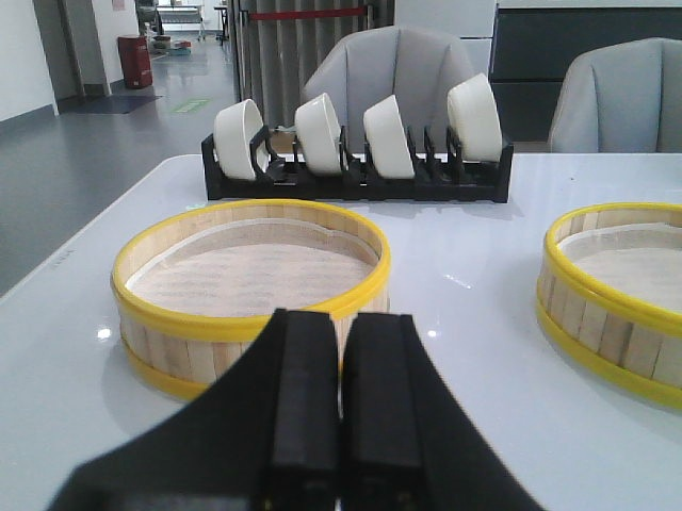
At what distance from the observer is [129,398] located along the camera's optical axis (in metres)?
0.37

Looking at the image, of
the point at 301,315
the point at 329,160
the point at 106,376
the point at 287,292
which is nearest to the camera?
the point at 301,315

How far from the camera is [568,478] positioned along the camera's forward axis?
30.3 cm

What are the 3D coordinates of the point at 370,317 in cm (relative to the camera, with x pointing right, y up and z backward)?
(0.6, -1.8, -11.1)

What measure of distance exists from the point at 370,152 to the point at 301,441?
64.7 cm

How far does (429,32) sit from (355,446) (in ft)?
5.14

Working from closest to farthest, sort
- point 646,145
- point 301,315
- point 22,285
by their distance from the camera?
point 301,315 → point 22,285 → point 646,145

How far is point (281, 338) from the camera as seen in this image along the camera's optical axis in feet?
0.33

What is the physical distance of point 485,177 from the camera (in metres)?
0.70

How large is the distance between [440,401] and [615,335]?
327mm

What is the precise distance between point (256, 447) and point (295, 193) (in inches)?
25.26

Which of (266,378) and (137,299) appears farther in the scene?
(137,299)

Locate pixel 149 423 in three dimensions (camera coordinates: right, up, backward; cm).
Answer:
(-12.6, -12.5, -34.4)

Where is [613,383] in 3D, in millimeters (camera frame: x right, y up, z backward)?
(191, -107, -370)

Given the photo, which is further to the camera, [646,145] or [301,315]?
[646,145]

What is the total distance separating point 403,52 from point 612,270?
1.20 m

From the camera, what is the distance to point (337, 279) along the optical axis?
0.46 metres

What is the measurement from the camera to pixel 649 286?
1.423 ft

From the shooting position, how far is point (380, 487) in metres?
0.07

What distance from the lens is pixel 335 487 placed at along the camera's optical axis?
0.235 feet

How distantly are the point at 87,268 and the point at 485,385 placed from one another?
404 mm

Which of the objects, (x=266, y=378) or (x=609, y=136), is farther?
(x=609, y=136)

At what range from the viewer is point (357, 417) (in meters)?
0.08
